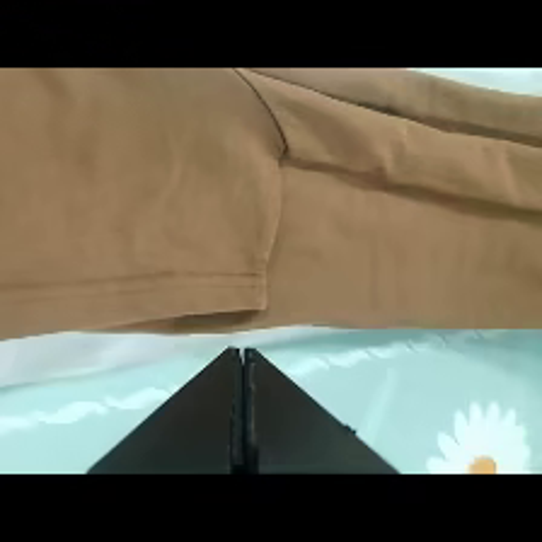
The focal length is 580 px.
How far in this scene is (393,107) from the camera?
0.382 meters

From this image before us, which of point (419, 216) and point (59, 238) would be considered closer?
point (59, 238)

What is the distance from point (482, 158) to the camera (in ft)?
1.328

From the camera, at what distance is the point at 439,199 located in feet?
1.308

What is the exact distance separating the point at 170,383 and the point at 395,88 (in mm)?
239

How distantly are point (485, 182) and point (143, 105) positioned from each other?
9.62 inches

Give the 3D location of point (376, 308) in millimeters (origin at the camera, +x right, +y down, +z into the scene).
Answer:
(80, 18, 375)

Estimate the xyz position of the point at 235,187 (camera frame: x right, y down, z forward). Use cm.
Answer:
(-0.9, -5.2, 32.4)

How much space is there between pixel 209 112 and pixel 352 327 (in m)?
0.158

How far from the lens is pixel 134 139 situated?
0.297 metres

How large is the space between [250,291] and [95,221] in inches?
3.67

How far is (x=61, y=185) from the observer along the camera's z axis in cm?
28.0

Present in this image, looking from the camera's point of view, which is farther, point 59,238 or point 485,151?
point 485,151

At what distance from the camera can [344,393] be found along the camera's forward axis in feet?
1.204

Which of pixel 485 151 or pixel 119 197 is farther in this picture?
pixel 485 151

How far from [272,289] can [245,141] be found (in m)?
0.085

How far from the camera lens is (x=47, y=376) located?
0.912ft

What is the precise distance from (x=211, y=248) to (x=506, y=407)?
0.276m

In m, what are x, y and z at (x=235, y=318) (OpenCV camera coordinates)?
(-0.009, 0.021, 0.328)

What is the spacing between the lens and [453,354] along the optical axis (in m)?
0.416

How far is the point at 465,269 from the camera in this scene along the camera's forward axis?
41.4 cm
